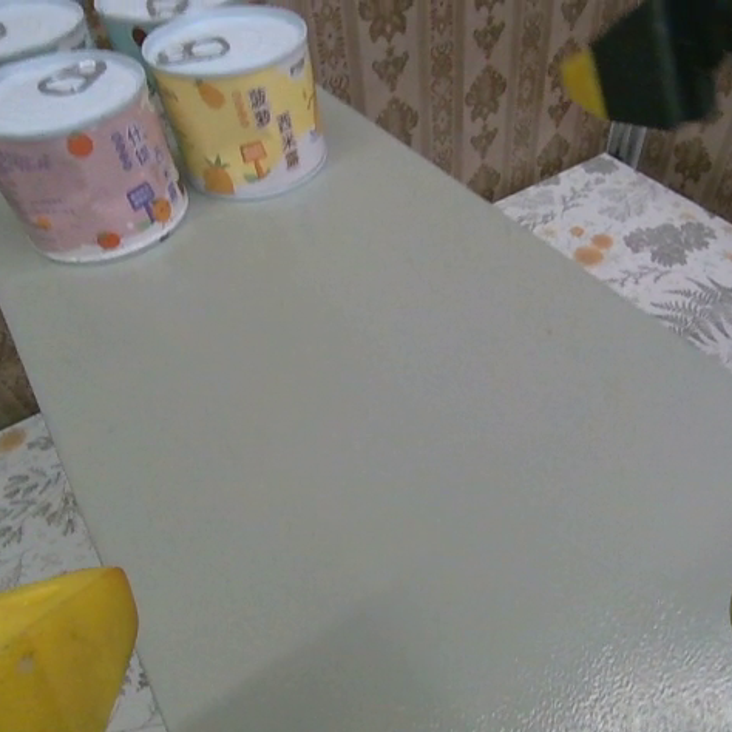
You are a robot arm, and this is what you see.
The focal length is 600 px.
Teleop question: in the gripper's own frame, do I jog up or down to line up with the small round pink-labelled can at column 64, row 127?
up
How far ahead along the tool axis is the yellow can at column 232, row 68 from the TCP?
21.5cm
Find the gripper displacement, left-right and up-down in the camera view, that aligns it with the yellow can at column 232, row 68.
8.3cm left; 7.7cm up
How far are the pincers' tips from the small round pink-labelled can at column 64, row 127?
23.0cm
